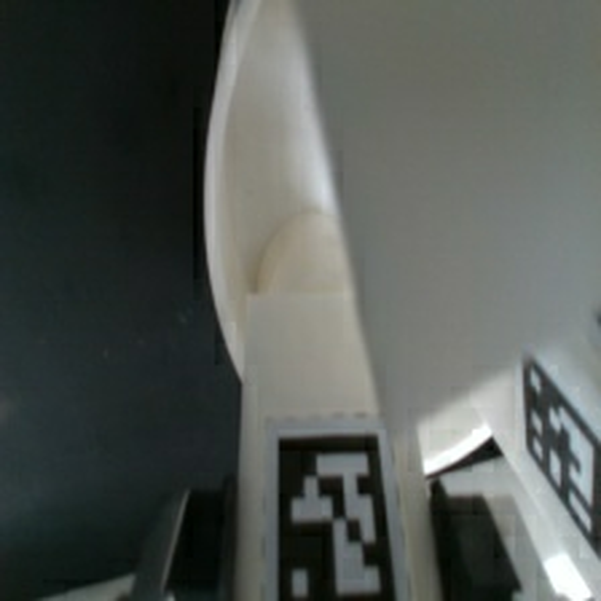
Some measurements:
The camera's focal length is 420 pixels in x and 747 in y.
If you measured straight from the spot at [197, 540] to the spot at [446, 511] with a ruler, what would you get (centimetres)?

4.4

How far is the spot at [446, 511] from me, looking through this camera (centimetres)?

7.6

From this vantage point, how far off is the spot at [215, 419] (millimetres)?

161

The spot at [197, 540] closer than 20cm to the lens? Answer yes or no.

Yes

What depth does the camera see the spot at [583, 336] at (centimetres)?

7.7

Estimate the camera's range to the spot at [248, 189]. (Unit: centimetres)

12.1

